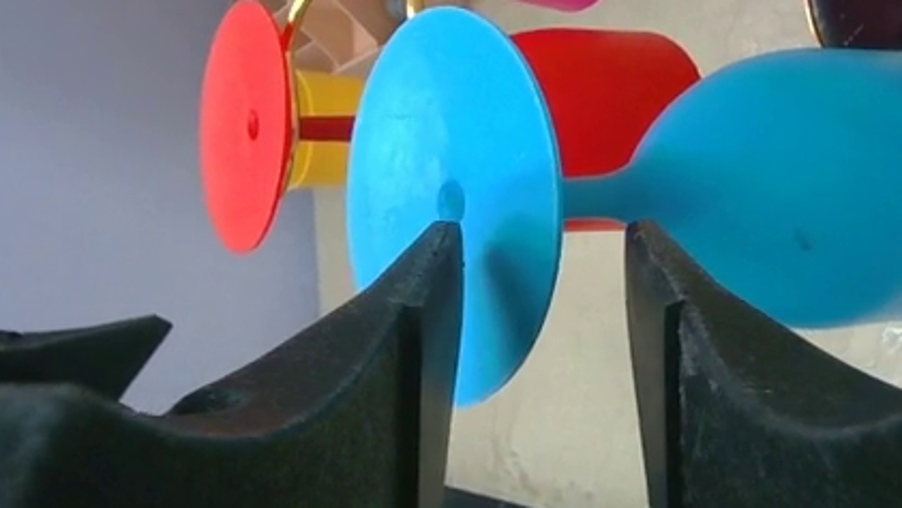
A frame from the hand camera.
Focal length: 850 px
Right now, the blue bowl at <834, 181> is 82 mm from the gripper tips.
